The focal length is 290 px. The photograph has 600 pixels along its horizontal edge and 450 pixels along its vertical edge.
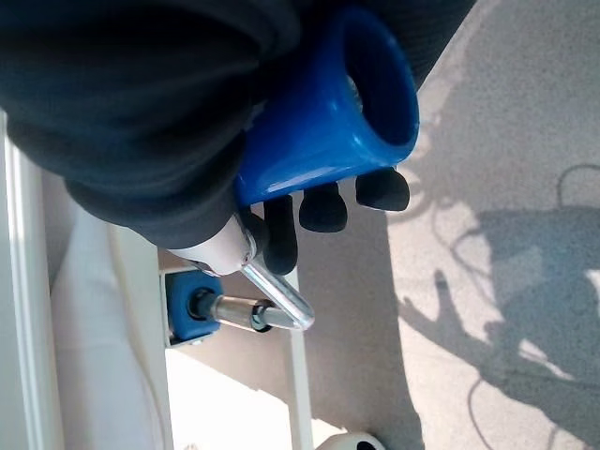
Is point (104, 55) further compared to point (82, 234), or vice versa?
point (82, 234)

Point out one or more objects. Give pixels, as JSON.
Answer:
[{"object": "crank rod", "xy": [275, 292]}, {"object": "blue socket", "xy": [187, 317]}, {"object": "blue handle", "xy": [328, 112]}]

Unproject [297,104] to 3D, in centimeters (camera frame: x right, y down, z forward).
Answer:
(0.3, -3.3, 7.2)

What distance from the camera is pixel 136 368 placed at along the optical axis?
0.564 feet

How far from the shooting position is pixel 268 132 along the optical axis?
0.081 metres

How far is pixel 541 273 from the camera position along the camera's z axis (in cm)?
40.4

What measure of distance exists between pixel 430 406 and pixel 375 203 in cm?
52.1

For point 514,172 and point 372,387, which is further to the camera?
point 372,387

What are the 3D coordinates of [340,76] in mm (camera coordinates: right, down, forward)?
(12, -35, 64)

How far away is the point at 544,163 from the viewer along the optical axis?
0.391 meters

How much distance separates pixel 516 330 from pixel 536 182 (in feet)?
0.690

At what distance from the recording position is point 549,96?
0.381 meters

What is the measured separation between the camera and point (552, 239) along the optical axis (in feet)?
1.293

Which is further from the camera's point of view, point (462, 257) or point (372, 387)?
point (372, 387)

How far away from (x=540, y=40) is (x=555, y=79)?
5.4 centimetres

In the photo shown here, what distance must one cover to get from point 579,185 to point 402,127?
44.8 centimetres

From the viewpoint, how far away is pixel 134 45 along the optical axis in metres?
0.041

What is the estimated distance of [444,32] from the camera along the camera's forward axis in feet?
0.257
